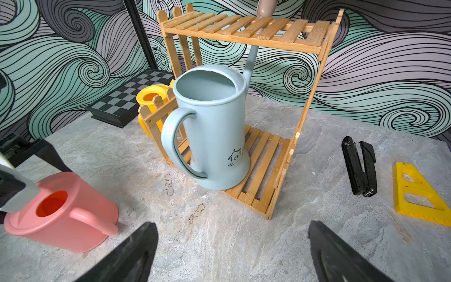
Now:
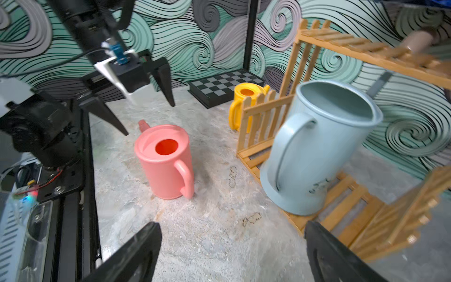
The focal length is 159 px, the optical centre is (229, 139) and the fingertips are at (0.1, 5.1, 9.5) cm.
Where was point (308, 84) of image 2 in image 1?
[182, 78]
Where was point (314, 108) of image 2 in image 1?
[187, 100]
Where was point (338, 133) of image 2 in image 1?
[216, 114]
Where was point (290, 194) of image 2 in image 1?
[217, 176]
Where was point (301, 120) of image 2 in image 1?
[176, 117]
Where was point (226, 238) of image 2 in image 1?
[177, 245]
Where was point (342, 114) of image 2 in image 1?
[216, 95]
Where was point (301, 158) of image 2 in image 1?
[205, 144]
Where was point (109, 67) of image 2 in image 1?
out of view
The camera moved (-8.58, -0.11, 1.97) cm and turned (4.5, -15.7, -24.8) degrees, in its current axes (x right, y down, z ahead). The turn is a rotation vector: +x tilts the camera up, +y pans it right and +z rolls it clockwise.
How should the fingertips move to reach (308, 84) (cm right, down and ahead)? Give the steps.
Match in image 1: (182, 78)
Lens distortion: small
Without the rotation = (182, 78) rotated by (-4.5, 15.7, 24.8) degrees = (252, 88)
Disparity in x = 252 - 308 = -56 px
Pixels from centre = 252 - 229 = 23 px
Depth = (focal length * move right - pixels from centre * move ahead) / disparity = (159 * (-8.58) - 23 * 1.97) / (-56) = (-1364.22 - 45.31) / (-56) = -1409.53 / (-56) = 25.2 cm
Right of the camera ≈ 12.5 cm
Down from the camera ≈ -8.1 cm
Offset = (right, down, depth) - fingertips = (12.5, -8.1, 25.2) - (0.1, 5.1, 9.5) = (12.4, -13.2, 15.7) cm
If I closed now, would that point be between the fingertips? no
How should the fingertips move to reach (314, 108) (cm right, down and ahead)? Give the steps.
Match in image 1: (187, 100)
Lens distortion: small
Without the rotation = (187, 100) rotated by (-4.5, 15.7, 24.8) degrees = (247, 109)
Disparity in x = 247 - 314 = -67 px
Pixels from centre = 247 - 229 = 18 px
Depth = (focal length * move right - pixels from centre * move ahead) / disparity = (159 * (-8.58) - 18 * 1.97) / (-67) = (-1364.22 - 35.46) / (-67) = -1399.68 / (-67) = 20.9 cm
Right of the camera ≈ 11.2 cm
Down from the camera ≈ -3.8 cm
Offset = (right, down, depth) - fingertips = (11.2, -3.8, 20.9) - (0.1, 5.1, 9.5) = (11.1, -8.9, 11.4) cm
If I closed now, would that point be between the fingertips? no
